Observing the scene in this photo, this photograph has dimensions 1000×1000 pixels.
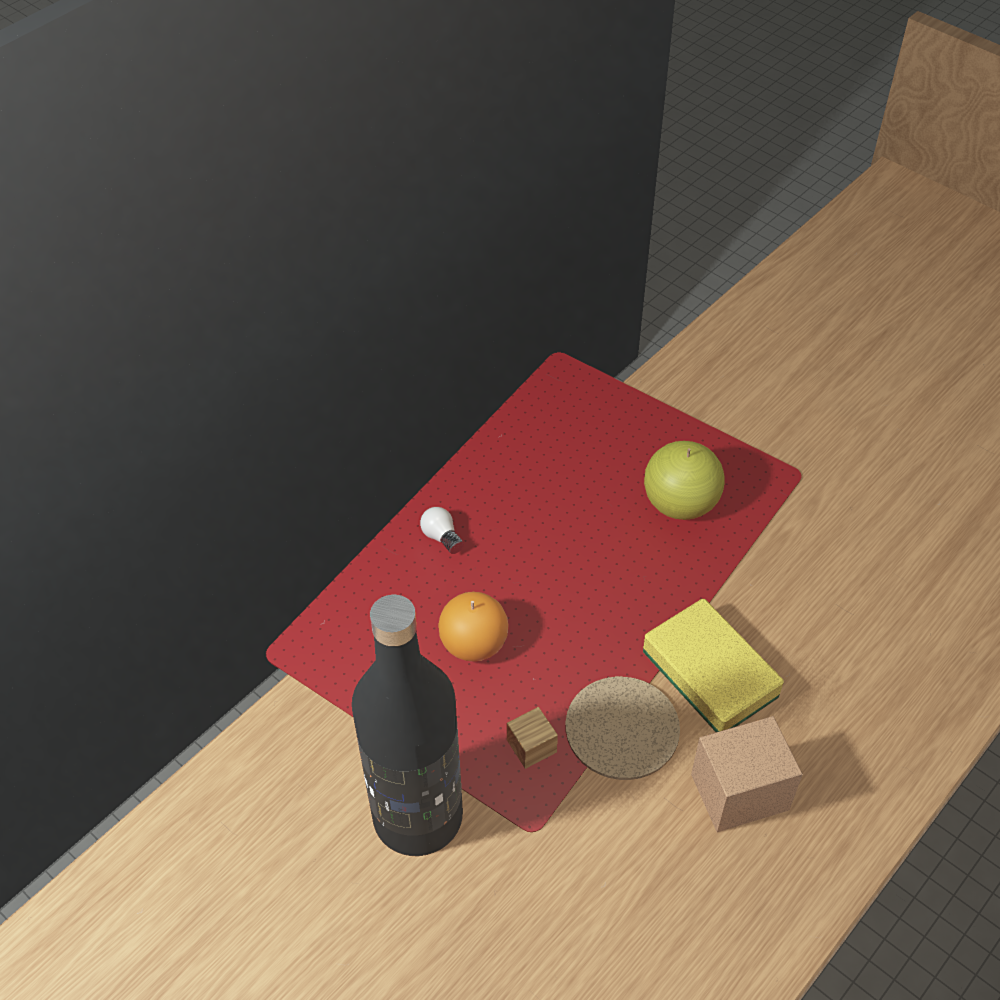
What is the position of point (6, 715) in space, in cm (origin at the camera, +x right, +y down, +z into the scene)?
(-55.2, 24.1, 149.3)

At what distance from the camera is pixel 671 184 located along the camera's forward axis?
258.4 cm

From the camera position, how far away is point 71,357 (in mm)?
1279

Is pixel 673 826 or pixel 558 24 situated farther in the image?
pixel 558 24

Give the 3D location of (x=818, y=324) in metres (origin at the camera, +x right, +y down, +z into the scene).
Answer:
(0.354, -0.195, 1.482)

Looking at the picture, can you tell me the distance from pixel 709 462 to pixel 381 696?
0.471m

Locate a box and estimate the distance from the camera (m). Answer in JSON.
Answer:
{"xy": [745, 773], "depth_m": 1.067}

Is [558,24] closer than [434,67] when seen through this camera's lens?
No

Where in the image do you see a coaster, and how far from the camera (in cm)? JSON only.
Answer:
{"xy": [622, 728], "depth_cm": 116.2}

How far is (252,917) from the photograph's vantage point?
3.493 feet

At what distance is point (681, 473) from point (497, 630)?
238 mm

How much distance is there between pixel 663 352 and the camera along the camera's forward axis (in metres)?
1.457

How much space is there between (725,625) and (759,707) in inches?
3.12

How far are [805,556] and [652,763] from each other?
10.88 inches

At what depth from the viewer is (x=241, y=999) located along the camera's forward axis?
1025 millimetres

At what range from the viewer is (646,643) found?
3.931 feet

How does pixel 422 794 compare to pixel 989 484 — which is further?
pixel 989 484

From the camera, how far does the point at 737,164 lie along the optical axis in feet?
8.601

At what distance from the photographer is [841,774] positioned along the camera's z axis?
1.139m
